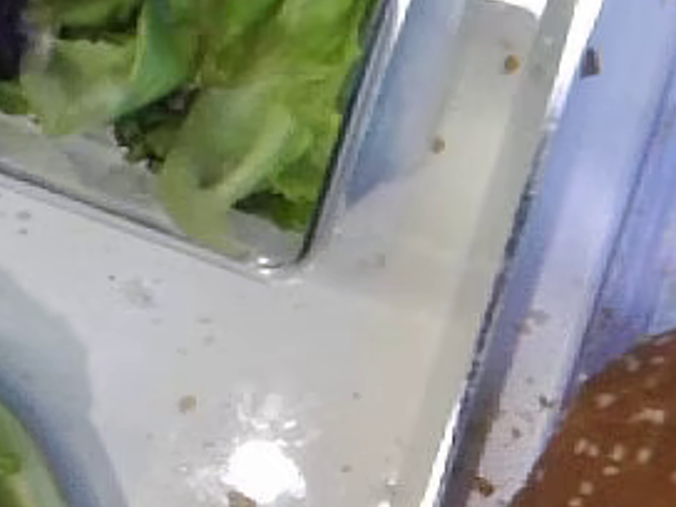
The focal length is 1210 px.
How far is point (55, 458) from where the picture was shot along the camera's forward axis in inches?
11.22

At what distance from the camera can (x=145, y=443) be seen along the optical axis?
0.28 metres

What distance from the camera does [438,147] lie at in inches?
10.29

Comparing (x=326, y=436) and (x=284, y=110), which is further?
(x=326, y=436)

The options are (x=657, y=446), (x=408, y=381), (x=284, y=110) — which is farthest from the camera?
(x=408, y=381)

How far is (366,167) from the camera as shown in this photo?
10.41 inches

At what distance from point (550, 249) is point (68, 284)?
0.360 ft

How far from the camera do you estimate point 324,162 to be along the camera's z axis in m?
0.24

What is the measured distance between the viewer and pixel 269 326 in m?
0.27

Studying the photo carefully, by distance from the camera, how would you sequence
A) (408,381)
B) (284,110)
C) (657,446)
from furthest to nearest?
(408,381), (284,110), (657,446)

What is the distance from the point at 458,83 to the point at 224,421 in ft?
0.30

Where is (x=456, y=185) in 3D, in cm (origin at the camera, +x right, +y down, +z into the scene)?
(2.6, -1.5, 26.2)

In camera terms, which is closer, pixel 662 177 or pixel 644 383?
pixel 644 383

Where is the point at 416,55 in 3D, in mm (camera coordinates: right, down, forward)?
(17, -42, 260)

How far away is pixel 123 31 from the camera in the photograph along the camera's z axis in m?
0.26

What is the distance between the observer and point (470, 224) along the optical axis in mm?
262

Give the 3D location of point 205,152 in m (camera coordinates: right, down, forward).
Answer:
(-0.027, -0.020, 0.247)

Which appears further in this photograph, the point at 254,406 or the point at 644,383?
the point at 254,406

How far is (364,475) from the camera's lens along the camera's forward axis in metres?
0.27

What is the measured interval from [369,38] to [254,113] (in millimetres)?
27

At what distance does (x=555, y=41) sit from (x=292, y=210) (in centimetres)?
6.6

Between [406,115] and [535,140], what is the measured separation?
0.03 meters

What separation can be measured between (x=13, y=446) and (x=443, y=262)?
101 mm
